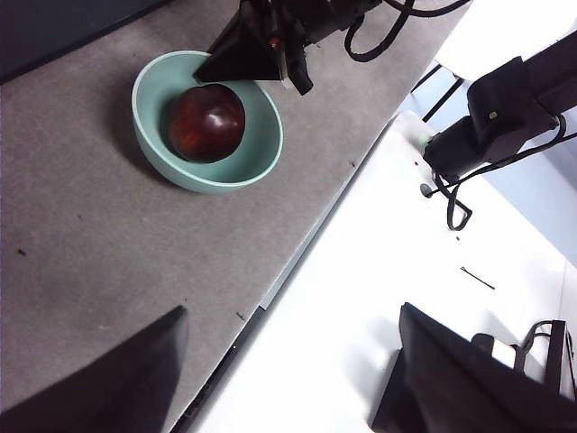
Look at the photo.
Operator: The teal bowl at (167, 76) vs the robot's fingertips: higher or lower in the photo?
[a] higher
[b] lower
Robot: a
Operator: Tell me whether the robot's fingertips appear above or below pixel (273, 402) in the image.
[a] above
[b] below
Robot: a
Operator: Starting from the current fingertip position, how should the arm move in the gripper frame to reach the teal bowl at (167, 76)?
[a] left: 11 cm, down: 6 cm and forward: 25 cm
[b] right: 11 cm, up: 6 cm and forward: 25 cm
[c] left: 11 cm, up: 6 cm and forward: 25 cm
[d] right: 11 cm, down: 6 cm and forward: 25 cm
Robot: c
